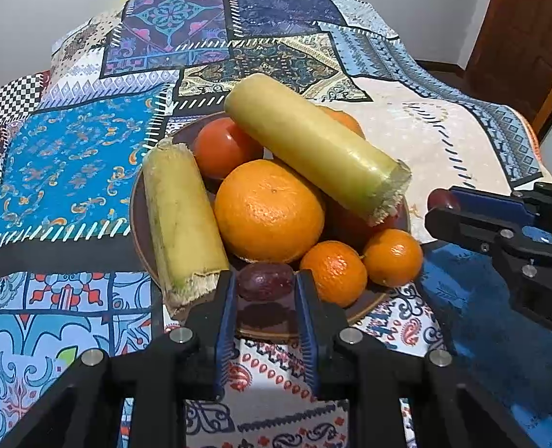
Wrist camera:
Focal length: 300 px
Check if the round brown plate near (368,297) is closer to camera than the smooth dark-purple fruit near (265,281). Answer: No
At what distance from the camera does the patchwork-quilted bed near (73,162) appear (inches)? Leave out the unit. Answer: 8.5
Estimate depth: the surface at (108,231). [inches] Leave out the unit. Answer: 7.1
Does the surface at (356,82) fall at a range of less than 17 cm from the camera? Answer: No
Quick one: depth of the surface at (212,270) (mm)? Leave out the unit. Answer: 129
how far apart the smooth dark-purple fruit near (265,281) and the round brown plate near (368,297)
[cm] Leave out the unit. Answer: 7.7
